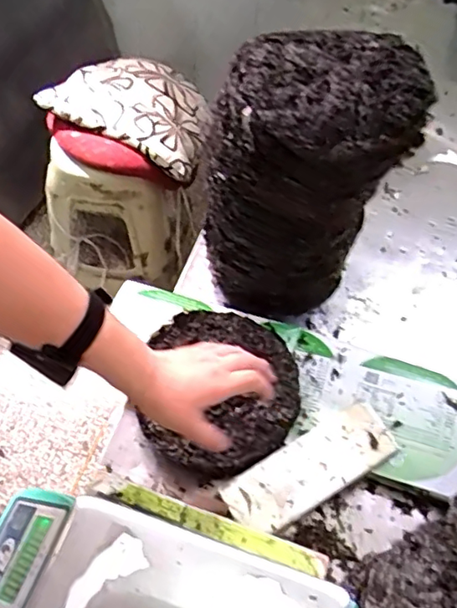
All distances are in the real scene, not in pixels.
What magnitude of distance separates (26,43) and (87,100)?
0.432m

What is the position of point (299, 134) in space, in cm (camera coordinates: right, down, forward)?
(6.8, -16.5, 55.1)

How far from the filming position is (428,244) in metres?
0.902

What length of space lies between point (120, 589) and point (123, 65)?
1137 millimetres

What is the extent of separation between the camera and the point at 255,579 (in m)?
0.449

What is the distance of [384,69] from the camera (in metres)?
0.581

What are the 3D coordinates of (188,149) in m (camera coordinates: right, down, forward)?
(-0.087, -0.339, 1.233)

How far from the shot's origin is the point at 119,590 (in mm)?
436

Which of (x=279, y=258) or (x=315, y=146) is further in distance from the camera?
(x=279, y=258)

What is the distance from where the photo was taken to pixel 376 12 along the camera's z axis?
1252 mm

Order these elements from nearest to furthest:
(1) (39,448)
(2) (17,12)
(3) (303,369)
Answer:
1. (3) (303,369)
2. (1) (39,448)
3. (2) (17,12)

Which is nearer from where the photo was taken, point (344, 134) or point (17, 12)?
point (344, 134)

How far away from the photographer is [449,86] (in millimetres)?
1079

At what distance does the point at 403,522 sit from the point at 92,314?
434 millimetres

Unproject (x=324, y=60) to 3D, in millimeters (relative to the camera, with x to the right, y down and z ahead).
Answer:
(100, -254, 592)

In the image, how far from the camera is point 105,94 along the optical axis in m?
1.201

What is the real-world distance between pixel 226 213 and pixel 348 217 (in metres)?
0.143

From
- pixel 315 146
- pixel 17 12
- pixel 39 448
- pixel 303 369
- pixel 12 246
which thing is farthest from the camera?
pixel 17 12

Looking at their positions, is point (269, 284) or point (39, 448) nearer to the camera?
point (269, 284)

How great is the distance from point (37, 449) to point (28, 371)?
20.6 cm

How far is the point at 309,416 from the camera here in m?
0.708

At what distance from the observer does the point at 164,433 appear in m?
0.667

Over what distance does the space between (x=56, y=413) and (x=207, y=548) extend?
0.983m
